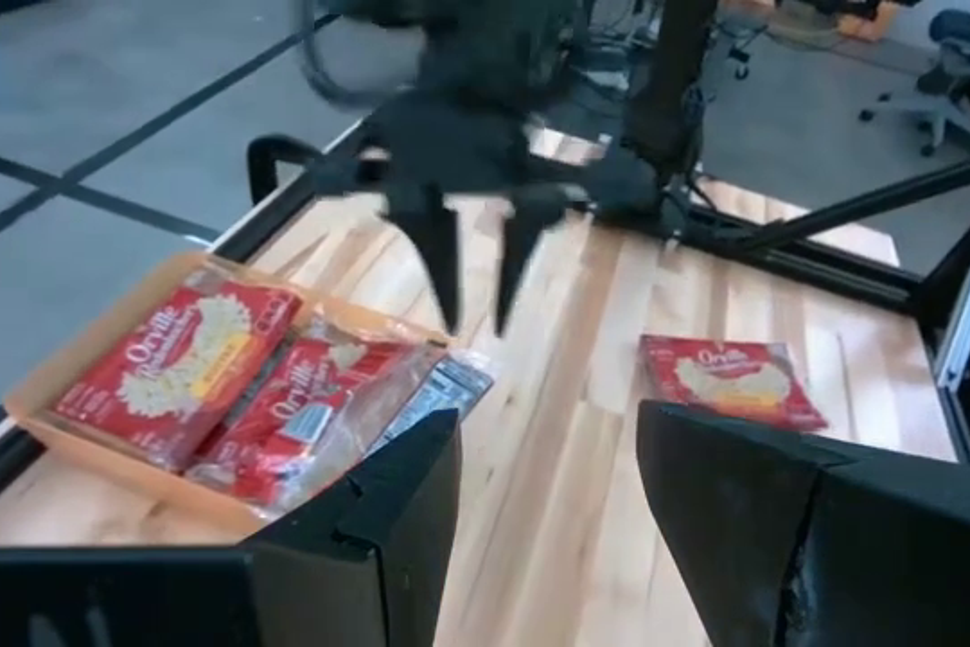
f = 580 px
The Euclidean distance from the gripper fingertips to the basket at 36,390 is 17.2 inches.
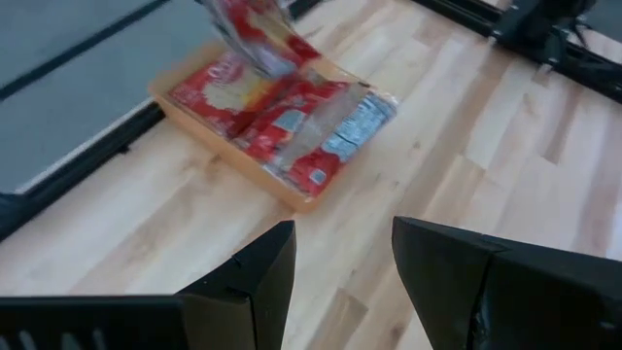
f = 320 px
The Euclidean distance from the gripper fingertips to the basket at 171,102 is 14.6 inches.
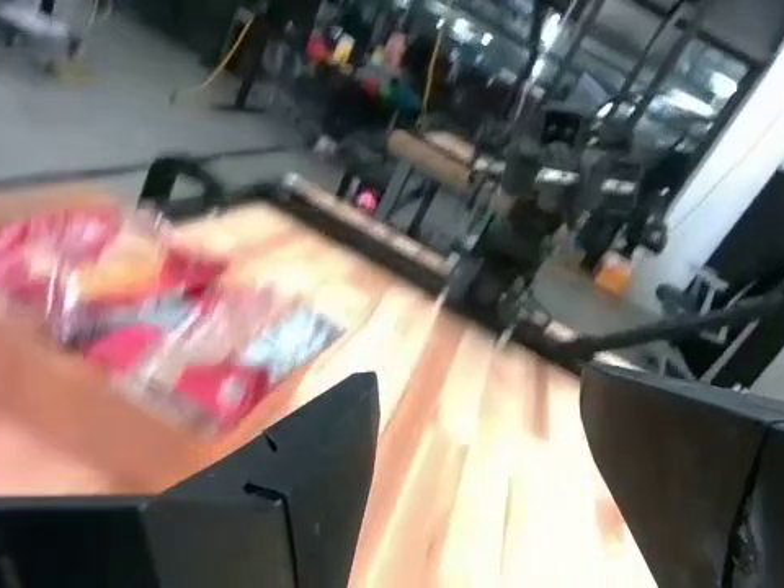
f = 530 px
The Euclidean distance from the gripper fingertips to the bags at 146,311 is 12.3 inches.
